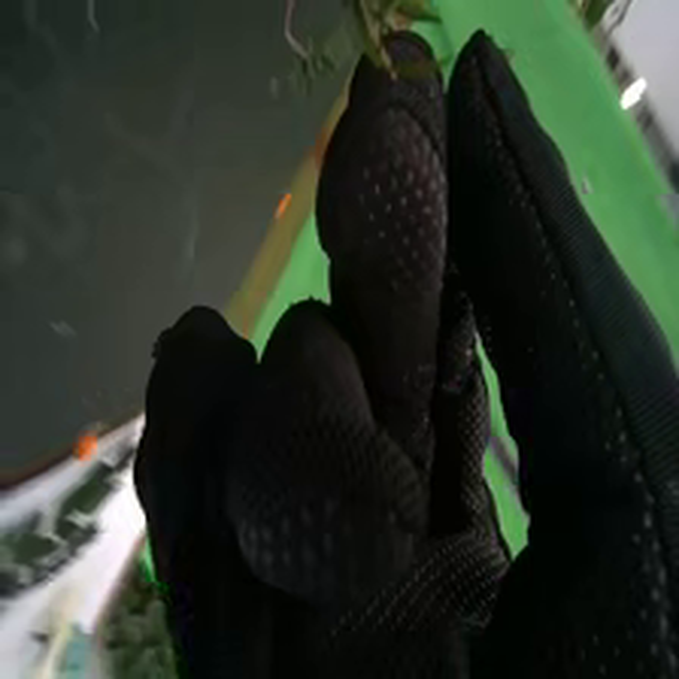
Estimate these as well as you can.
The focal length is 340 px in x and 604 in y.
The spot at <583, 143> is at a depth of 1.13 metres.
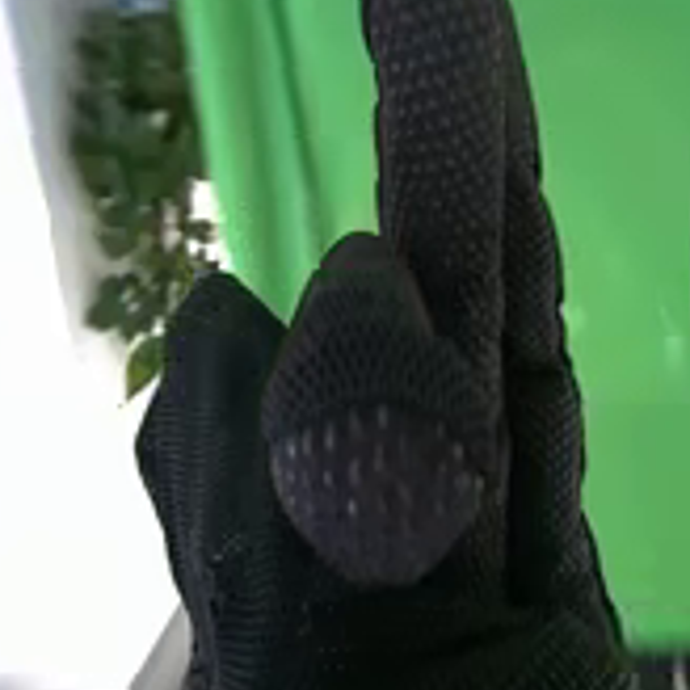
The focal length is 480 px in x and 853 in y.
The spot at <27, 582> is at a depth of 2.98 metres.
